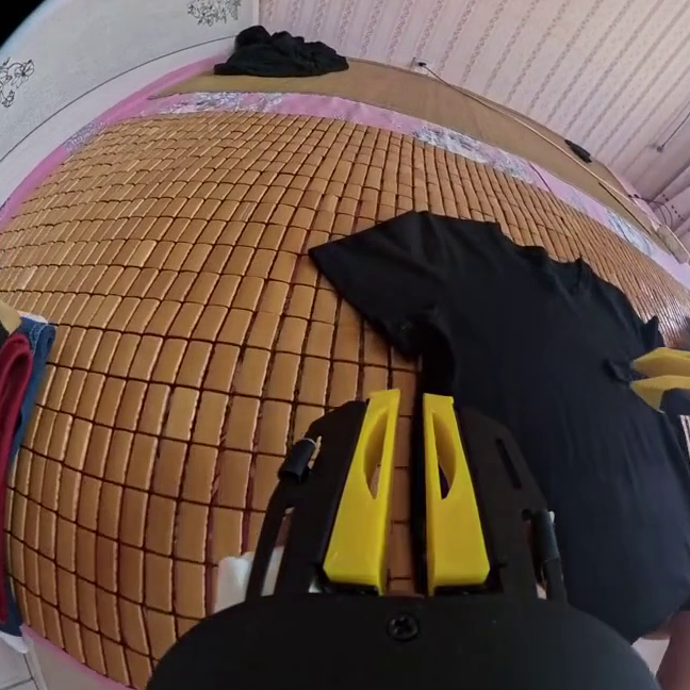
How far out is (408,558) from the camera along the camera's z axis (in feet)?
0.607

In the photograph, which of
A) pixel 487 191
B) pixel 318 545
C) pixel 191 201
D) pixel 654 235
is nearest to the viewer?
pixel 318 545

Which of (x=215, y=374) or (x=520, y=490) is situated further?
(x=215, y=374)

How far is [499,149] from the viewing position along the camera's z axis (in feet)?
2.302

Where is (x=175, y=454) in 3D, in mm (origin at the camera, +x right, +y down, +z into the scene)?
(-138, 79, 212)

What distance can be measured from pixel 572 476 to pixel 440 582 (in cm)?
28.8

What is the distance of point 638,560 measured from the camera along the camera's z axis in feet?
0.552

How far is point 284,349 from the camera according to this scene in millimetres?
268

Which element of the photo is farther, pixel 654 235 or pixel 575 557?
pixel 654 235

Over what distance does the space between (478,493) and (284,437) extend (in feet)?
0.606

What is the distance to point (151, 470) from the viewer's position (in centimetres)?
20.2

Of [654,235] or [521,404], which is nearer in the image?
[521,404]

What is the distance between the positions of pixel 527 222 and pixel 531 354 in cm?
33.3

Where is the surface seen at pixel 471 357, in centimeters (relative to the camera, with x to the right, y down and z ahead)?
(12.8, 1.0, 28.7)

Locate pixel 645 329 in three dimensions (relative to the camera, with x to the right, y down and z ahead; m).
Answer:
(0.563, -0.057, 0.380)

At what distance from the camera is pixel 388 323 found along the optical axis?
294 millimetres

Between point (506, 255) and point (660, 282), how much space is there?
27.18 inches

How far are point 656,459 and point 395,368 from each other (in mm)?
404

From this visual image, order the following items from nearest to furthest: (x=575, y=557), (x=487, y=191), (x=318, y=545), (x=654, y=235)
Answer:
(x=318, y=545), (x=575, y=557), (x=487, y=191), (x=654, y=235)

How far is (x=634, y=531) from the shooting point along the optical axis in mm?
189

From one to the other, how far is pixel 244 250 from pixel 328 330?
0.461 feet

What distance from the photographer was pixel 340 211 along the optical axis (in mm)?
380

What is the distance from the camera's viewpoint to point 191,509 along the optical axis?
192 mm
